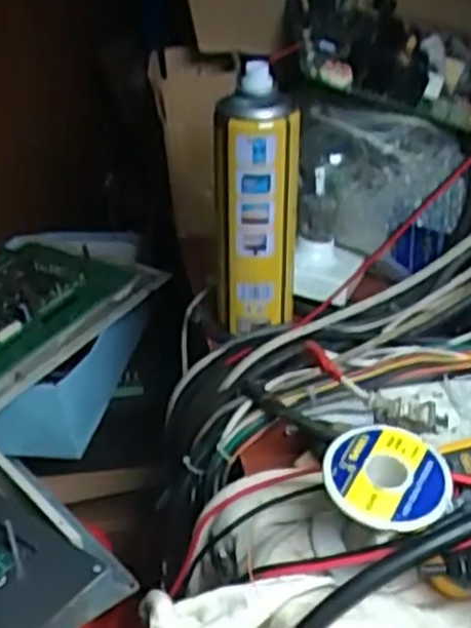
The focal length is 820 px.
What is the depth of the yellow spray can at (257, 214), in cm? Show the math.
Edges: (256, 59), (256, 328)
Actual span ~ 21.3 cm
Apparent span = 328 - 59 = 269 px
Distance from the camera = focal length * actual span / apparent span = 820 * 21.3 / 269 = 64.9 cm
